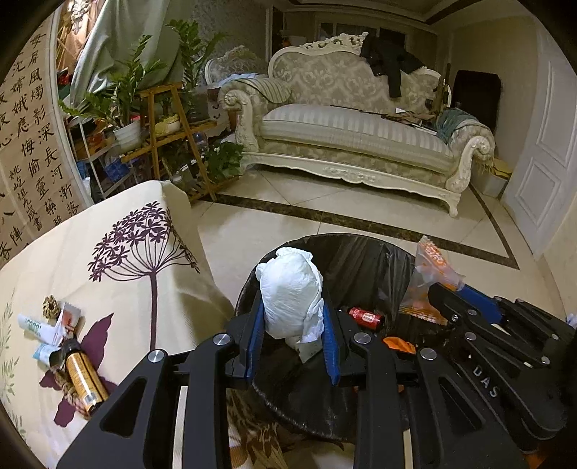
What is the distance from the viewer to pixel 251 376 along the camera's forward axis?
68 mm

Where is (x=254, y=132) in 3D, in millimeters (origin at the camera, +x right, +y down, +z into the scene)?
(-243, -733, 1334)

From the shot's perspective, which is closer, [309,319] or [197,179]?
[309,319]

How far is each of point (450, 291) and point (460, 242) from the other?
138.3 centimetres

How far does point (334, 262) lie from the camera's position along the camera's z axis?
329 mm

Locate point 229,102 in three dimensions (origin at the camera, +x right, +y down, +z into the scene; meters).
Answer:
(-0.407, -0.930, 1.214)

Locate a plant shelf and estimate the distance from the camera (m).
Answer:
[162, 118], 0.855 m

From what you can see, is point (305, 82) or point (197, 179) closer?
point (197, 179)

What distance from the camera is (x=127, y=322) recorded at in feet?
0.43

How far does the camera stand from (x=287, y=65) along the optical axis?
1.48 meters

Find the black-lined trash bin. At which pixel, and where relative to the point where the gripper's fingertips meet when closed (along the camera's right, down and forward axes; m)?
(364, 253), offset (0.109, -0.019, 0.188)

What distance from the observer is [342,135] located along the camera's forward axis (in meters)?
1.18

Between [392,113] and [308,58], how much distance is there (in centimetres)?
87.4

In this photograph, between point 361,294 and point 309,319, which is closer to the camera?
point 309,319

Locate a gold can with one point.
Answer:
(82, 378)

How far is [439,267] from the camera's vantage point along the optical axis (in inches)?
5.62

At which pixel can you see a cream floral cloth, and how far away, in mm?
(119, 260), 174 mm

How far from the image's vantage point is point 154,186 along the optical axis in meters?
0.28

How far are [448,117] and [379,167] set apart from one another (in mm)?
726

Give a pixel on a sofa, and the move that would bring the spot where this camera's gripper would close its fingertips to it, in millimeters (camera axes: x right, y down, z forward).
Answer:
(354, 132), offset (369, -677, 1016)

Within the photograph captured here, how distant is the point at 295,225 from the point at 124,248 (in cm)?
102.4

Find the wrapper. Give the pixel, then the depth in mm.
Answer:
(430, 263), 148 mm

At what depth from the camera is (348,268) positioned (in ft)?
1.07
